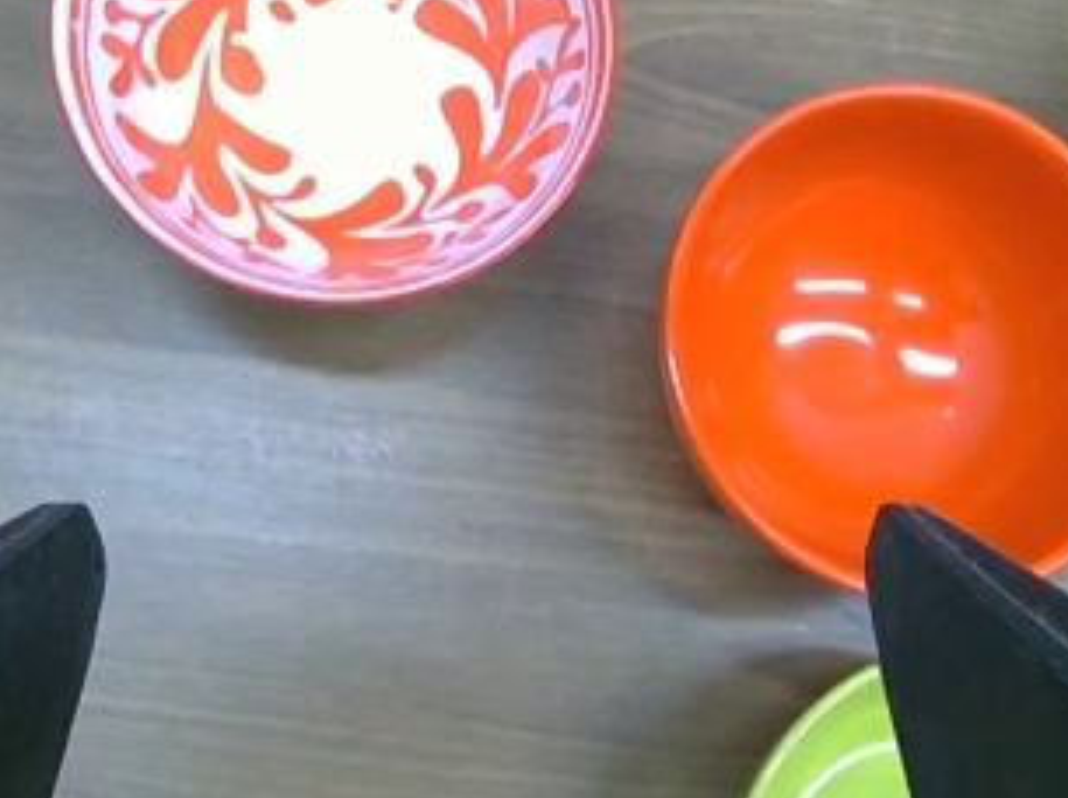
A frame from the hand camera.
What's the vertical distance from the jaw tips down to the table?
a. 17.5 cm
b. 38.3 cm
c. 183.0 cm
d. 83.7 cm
a.
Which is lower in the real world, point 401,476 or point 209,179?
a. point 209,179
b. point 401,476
b.
